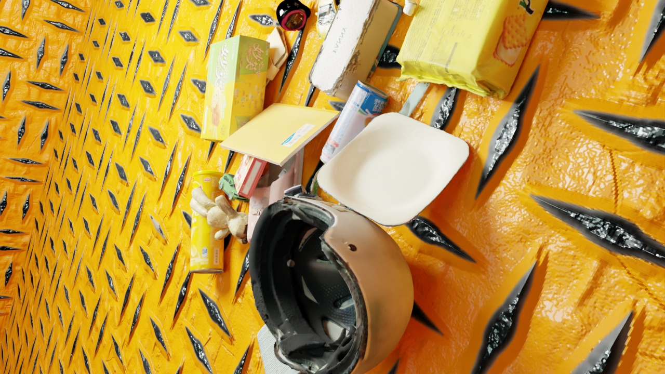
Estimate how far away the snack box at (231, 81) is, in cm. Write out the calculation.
Endpoints: (234, 36), (225, 139)
Real size: about 21.4 cm
Size in the image = sqrt((234 - 225)^2 + (139 - 36)^2) = 103 px
Focal length: about 480 px
Depth = focal length * real size / size in the image = 480 * 21.4 / 103 = 99.7 cm
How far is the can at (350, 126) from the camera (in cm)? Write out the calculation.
Endpoints: (366, 83), (325, 163)
Real size: about 13.7 cm
Size in the image = sqrt((366 - 325)^2 + (163 - 83)^2) = 90 px
Depth = focal length * real size / size in the image = 480 * 13.7 / 90 = 73.1 cm
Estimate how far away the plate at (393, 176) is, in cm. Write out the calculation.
Endpoints: (353, 210), (436, 128)
Real size: about 15.4 cm
Size in the image = sqrt((436 - 353)^2 + (210 - 128)^2) = 117 px
Depth = focal length * real size / size in the image = 480 * 15.4 / 117 = 63.2 cm
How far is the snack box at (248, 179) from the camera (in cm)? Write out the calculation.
Endpoints: (256, 158), (239, 195)
Real size: about 7.7 cm
Size in the image = sqrt((256 - 239)^2 + (195 - 158)^2) = 41 px
Depth = focal length * real size / size in the image = 480 * 7.7 / 41 = 90.1 cm
